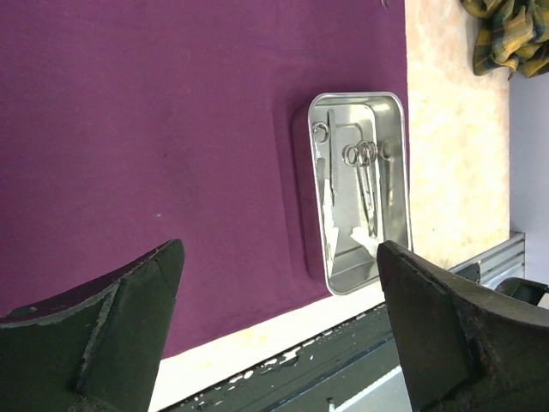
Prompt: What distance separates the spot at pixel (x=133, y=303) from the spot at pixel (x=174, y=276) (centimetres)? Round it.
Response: about 4 cm

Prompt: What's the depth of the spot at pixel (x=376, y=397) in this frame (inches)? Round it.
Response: about 20 in

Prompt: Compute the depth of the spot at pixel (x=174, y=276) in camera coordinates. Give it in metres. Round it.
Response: about 0.14 m

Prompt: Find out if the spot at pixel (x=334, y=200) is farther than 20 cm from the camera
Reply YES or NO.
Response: YES

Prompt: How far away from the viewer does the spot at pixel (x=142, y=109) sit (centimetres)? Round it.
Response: about 31 cm

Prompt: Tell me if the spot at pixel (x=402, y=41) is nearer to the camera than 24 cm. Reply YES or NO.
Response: NO

